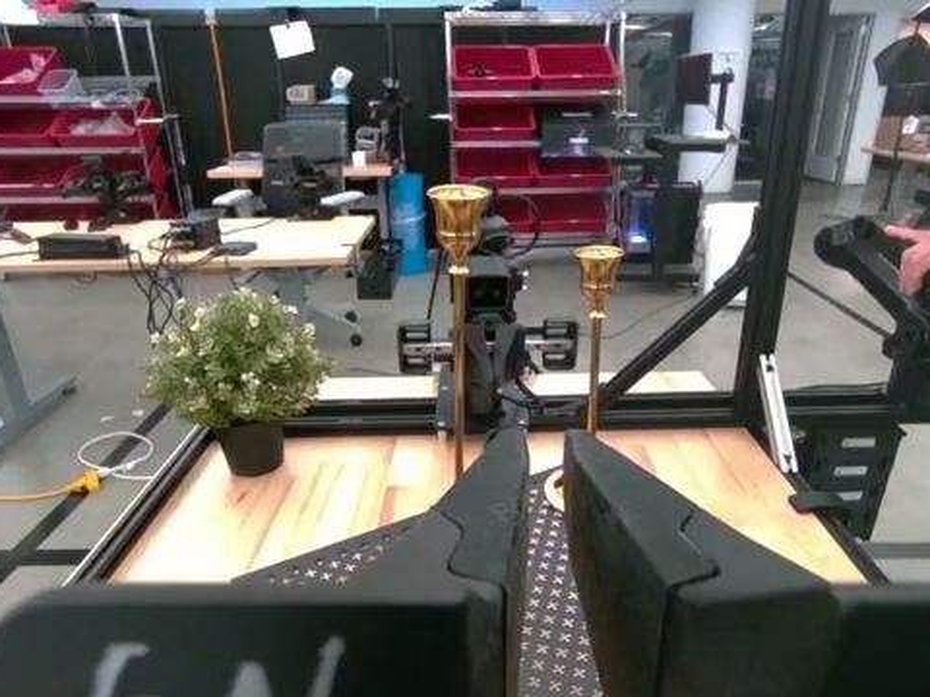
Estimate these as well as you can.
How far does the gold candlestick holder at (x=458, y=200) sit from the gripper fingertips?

about 24.0 centimetres

